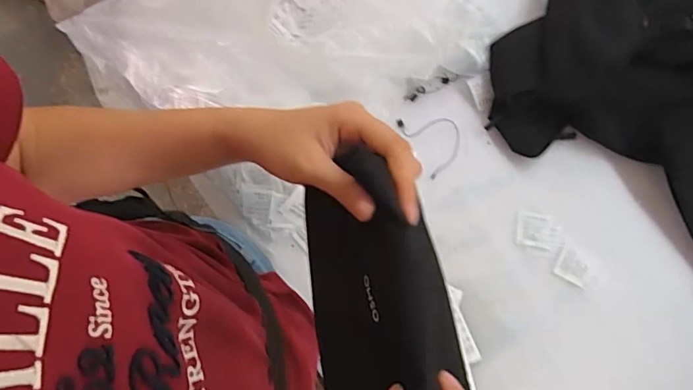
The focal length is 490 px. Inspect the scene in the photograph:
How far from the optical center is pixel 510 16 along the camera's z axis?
63.6 cm

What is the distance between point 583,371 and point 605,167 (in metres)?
0.240

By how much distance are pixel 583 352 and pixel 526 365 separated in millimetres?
67

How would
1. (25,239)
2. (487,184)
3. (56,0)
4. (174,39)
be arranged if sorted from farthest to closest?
(56,0)
(487,184)
(174,39)
(25,239)

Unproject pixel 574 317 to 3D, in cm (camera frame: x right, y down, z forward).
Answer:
(25.6, 13.8, 54.9)

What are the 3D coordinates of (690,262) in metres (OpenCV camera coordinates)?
(0.399, 0.078, 0.567)

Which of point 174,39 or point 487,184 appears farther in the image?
point 487,184

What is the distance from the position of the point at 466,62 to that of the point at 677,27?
0.252 meters

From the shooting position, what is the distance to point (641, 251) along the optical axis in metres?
0.573

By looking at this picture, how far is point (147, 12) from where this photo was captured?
1.849 feet

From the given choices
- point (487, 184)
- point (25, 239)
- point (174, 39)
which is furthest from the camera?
point (487, 184)

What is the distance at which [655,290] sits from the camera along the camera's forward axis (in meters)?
0.560

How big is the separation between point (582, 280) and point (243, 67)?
0.449m

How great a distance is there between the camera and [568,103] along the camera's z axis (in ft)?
1.877

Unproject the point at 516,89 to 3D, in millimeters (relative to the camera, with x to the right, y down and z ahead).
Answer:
(202, -124, 580)

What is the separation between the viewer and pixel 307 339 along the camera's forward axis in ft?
1.410

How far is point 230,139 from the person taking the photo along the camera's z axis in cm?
33.5

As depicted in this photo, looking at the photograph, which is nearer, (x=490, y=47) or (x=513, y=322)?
(x=513, y=322)

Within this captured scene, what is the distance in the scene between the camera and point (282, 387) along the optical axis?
1.233 ft

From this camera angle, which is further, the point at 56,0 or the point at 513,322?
the point at 56,0

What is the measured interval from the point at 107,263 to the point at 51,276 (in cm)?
2.6

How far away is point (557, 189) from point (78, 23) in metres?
0.618

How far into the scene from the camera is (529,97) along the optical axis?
57.8 cm
